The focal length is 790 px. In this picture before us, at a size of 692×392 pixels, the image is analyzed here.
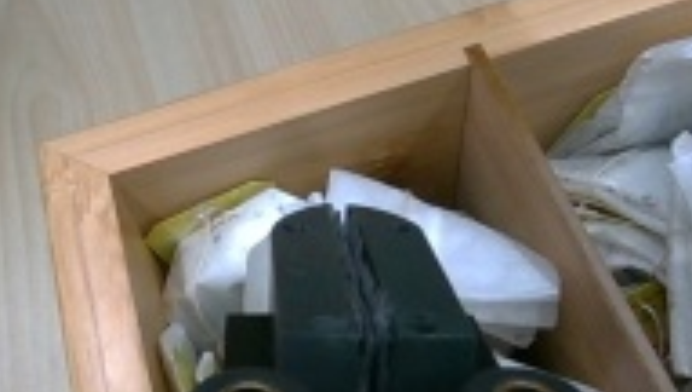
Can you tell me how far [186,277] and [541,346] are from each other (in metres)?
0.064

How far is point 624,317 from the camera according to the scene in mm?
115

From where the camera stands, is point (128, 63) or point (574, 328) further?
point (128, 63)

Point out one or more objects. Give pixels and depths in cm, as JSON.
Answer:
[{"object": "white tea bags", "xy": [483, 259], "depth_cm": 13.1}, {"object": "wooden tea box", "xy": [88, 259], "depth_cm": 12.7}]

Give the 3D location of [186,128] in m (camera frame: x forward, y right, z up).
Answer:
(0.138, -0.028, 0.012)

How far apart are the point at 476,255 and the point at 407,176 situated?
0.108 ft

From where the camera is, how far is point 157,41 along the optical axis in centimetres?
24.9

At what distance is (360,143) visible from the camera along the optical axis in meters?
0.149

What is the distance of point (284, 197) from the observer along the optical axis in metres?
0.149

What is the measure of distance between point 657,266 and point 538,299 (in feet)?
0.069

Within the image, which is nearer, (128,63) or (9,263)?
(9,263)

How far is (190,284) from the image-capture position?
145 mm

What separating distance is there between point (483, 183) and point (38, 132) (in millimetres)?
147

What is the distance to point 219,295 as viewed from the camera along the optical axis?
5.65 inches

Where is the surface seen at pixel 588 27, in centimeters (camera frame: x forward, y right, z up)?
(14.4, 4.2, 2.9)

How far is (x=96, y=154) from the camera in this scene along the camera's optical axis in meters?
0.137

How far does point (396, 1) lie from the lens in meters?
0.251

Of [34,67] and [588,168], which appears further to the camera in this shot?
[34,67]
